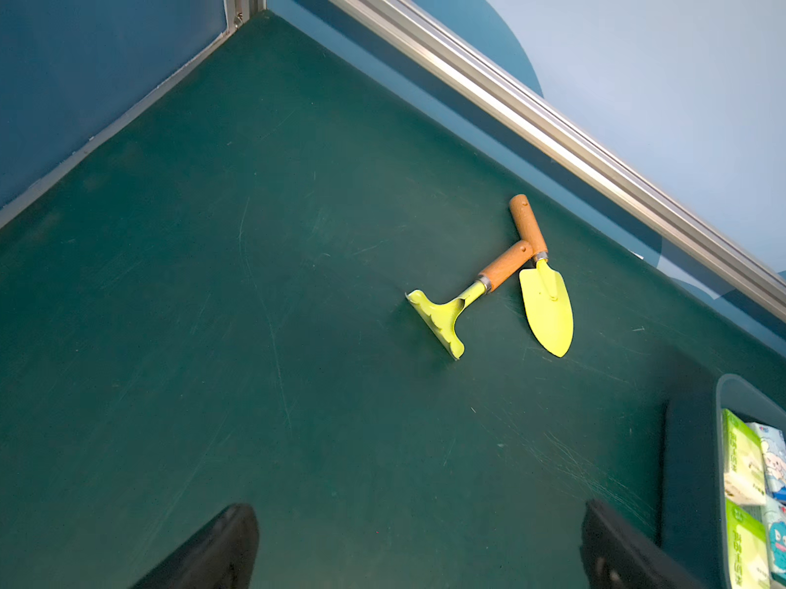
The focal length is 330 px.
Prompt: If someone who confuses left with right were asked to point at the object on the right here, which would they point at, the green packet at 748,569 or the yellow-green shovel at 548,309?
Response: The yellow-green shovel.

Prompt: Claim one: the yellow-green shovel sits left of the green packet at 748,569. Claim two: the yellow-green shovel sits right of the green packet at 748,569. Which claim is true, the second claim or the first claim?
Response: The first claim.

